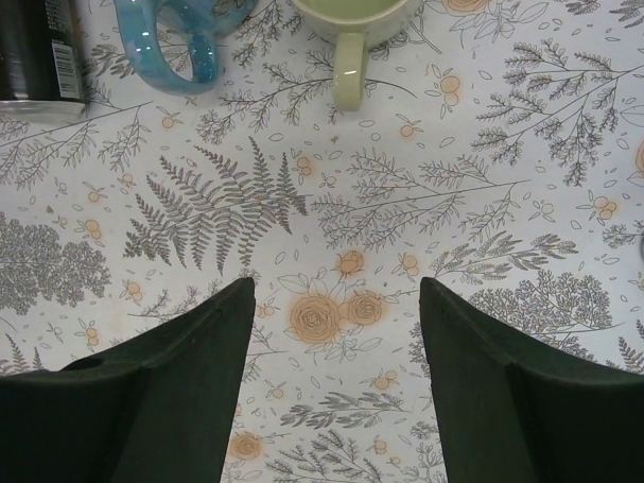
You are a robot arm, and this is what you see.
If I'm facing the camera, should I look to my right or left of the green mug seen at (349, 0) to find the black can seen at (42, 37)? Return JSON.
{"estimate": "right"}

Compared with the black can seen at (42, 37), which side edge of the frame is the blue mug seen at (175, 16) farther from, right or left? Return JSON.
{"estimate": "left"}

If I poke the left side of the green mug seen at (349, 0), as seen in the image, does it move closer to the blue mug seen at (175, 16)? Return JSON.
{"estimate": "no"}

